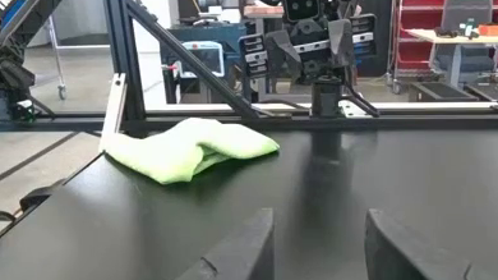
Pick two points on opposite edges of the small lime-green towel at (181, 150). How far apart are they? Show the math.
Physical size ~ 20.8 cm
Edges: (122, 164), (260, 133)
Size in the image = sqrt((260 - 122)**2 + (164 - 133)**2) = 141 px
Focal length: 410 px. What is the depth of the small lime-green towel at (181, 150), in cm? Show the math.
Distance from the camera = focal length * physical size / size in the image = 410 * 20.8 / 141 = 60.5 cm
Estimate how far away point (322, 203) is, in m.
0.493
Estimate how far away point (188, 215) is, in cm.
47.2
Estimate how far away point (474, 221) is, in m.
0.448
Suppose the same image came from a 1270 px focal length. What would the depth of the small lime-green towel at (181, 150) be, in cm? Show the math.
Distance from the camera = focal length * physical size / size in the image = 1270 * 20.8 / 141 = 187.3 cm
